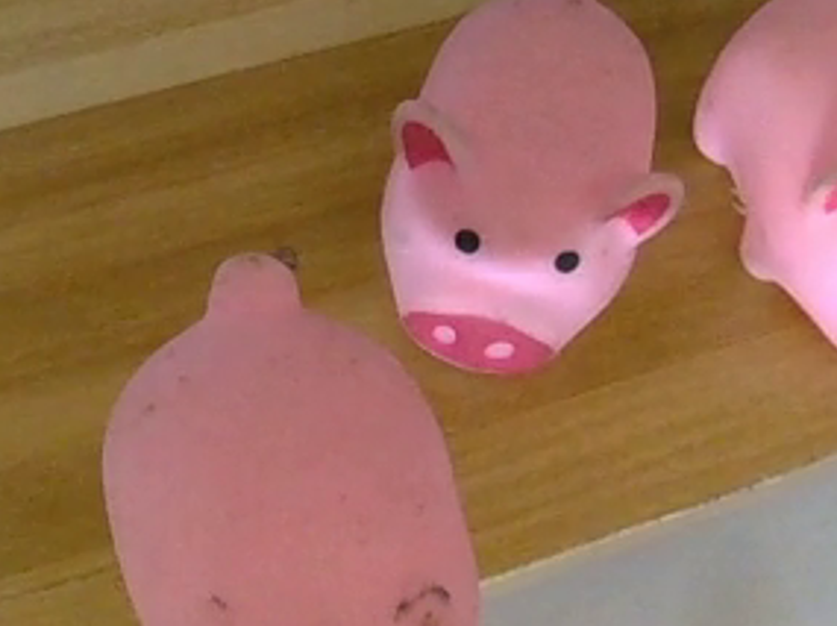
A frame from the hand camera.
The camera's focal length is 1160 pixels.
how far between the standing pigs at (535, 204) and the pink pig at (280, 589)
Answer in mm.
65 mm.
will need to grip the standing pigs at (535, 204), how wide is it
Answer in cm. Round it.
3 cm.
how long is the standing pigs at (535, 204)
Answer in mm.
45 mm.
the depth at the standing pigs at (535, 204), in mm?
127 mm.
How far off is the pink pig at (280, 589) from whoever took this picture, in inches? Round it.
3 in.
